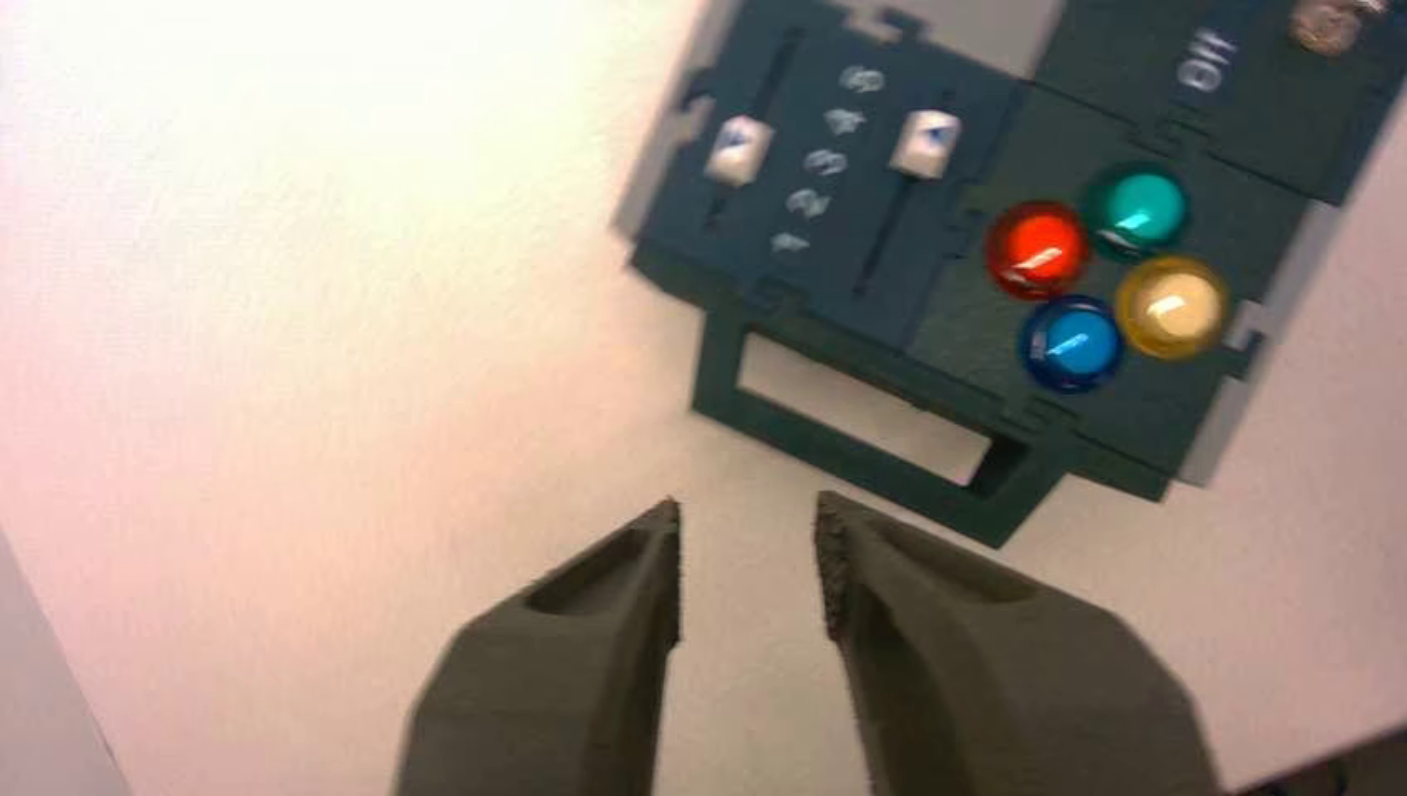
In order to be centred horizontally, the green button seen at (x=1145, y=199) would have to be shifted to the left.
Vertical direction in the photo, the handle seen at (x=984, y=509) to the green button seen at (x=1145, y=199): up.
